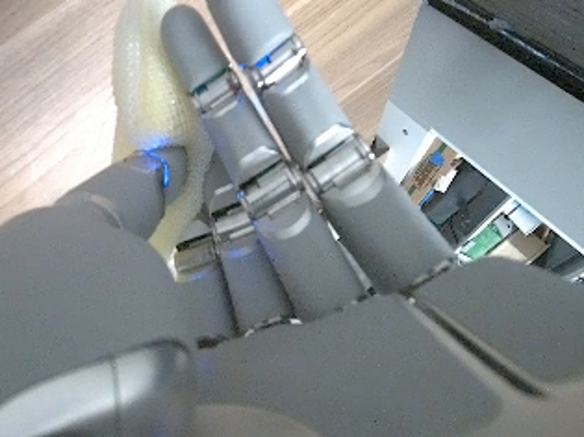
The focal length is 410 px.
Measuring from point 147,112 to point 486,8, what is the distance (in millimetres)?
2034

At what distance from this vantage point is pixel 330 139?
11.3cm

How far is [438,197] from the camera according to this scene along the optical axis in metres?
2.16

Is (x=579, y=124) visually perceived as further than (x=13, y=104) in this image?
Yes

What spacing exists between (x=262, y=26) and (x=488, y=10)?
6.652ft

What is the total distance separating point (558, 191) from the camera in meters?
1.73

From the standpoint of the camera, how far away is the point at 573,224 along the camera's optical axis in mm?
1682

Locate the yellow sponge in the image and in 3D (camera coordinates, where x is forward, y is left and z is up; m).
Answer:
(145,87), at (0.123, 0.046, 0.038)

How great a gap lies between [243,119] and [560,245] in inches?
81.67

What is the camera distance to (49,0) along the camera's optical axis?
19.4 cm

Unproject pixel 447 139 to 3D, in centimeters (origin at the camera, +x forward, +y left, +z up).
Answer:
(179.3, -55.3, 27.5)

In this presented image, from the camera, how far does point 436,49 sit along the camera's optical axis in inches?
76.86

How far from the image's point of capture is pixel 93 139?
0.28m

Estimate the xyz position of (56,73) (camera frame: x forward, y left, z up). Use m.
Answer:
(0.223, 0.142, 0.083)

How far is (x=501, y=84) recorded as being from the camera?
6.186 feet

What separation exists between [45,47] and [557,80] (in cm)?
199.9

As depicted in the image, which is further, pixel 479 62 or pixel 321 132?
pixel 479 62

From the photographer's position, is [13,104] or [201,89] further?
[13,104]
